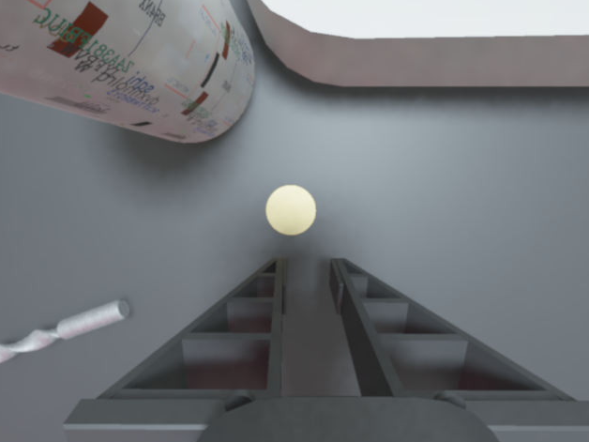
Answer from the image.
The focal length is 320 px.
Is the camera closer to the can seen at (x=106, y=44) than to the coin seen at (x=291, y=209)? yep
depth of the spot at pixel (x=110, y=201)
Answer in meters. Roughly 0.167 meters from the viewpoint.
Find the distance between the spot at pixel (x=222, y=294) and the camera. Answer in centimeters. The camera is 16.8 centimeters from the spot at pixel (x=222, y=294).
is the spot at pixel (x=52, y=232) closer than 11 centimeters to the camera nope
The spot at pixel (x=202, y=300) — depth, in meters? Around 0.169 meters.
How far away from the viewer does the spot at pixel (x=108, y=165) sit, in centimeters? That's 16.4 centimeters.
